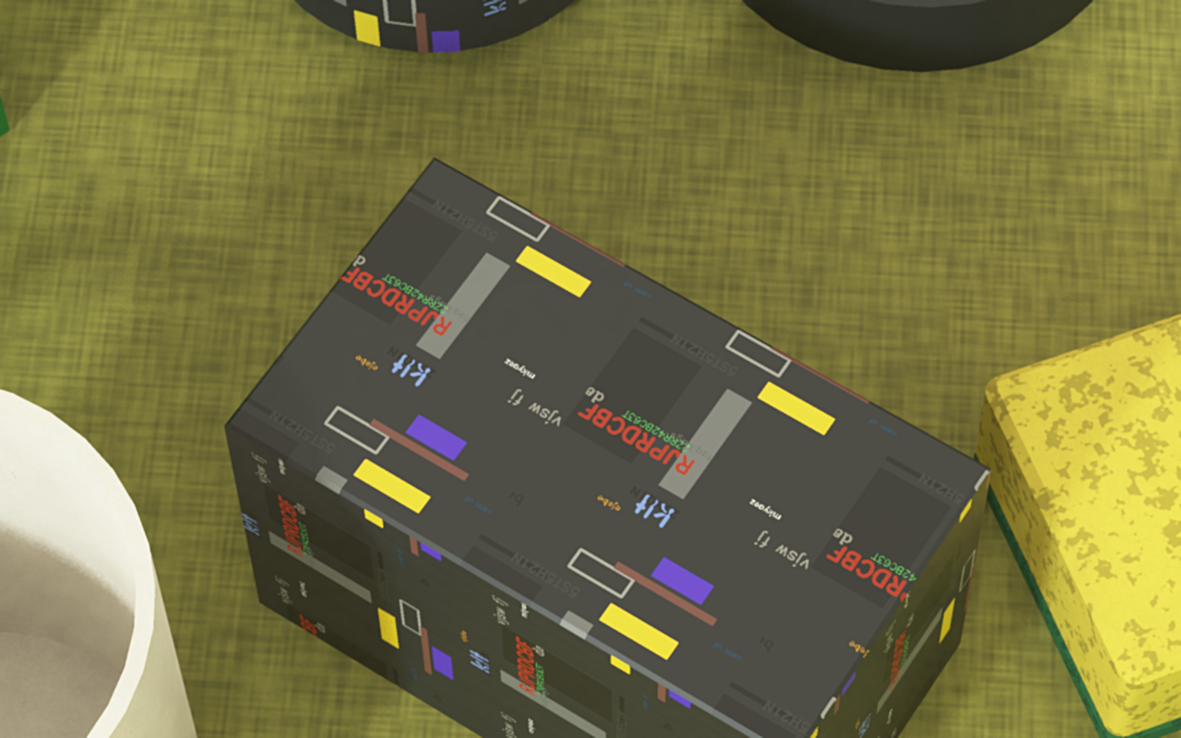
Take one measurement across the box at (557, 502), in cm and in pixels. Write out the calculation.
Physical size ≈ 13.7 cm
Opposite edges: (283, 349), (918, 704)
Apparent size = √((918 − 283)² + (704 − 349)²) = 727 px
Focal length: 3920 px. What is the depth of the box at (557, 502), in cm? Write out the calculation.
Depth = focal length × physical size / apparent size = 3920 × 13.7 / 727 = 73.9 cm
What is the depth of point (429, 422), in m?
0.679
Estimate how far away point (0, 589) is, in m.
0.721
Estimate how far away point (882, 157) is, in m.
0.791
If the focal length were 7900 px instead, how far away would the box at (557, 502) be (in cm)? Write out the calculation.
Depth = focal length × physical size / apparent size = 7900 × 13.7 / 727 = 148.9 cm
